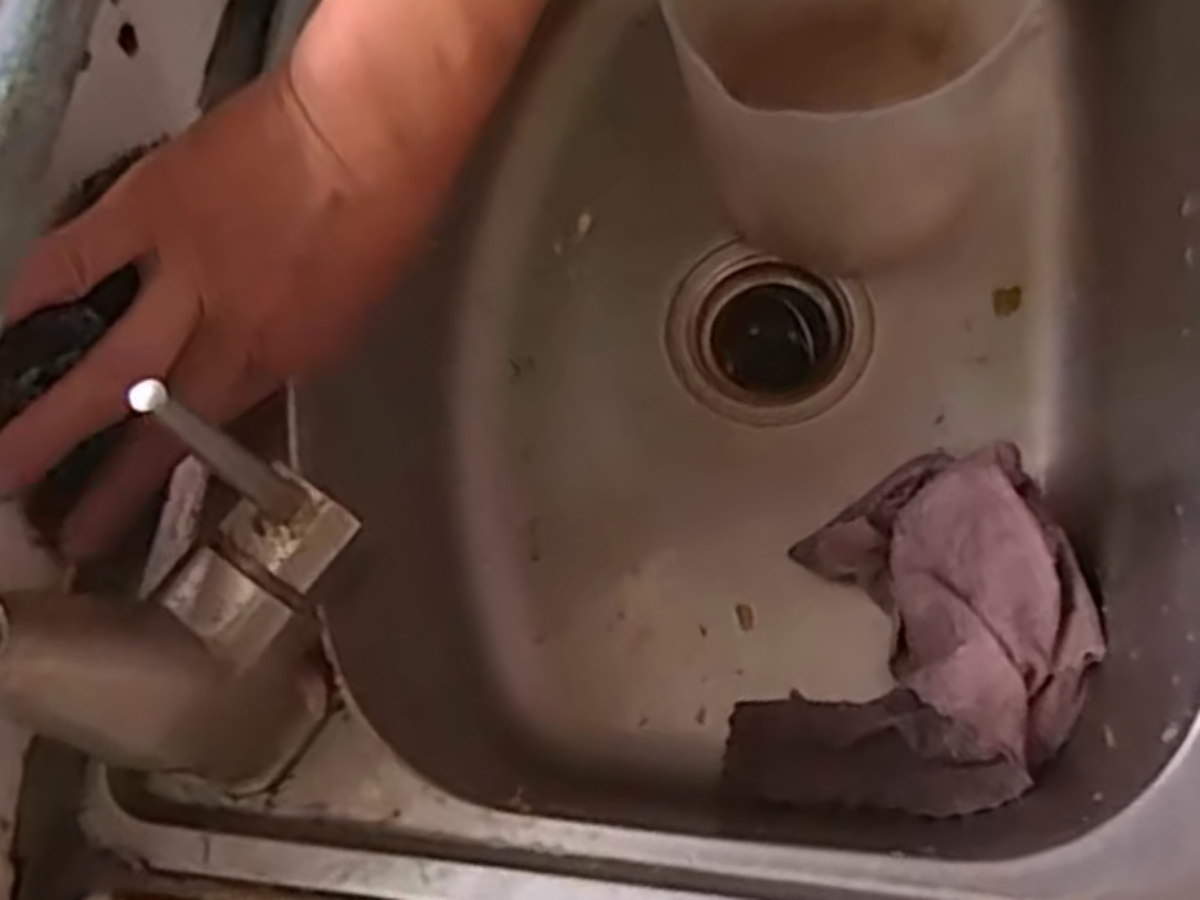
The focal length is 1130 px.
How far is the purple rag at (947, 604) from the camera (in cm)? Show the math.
Edges: (733, 709), (1080, 709)
True span ≈ 15.9 cm
Apparent span = 1080 - 733 = 347 px
Distance from the camera = focal length × true span / apparent span = 1130 × 15.9 / 347 = 51.8 cm
